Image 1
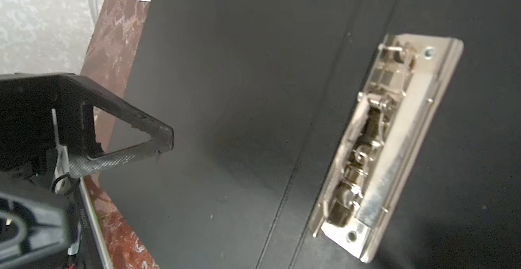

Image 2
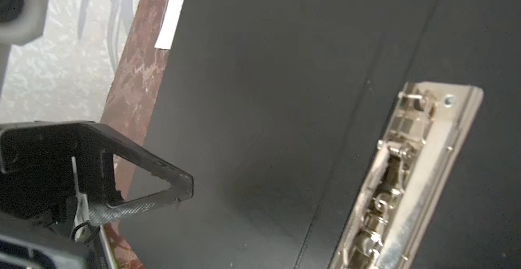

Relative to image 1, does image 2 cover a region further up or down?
up
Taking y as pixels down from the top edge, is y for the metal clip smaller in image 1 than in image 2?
yes
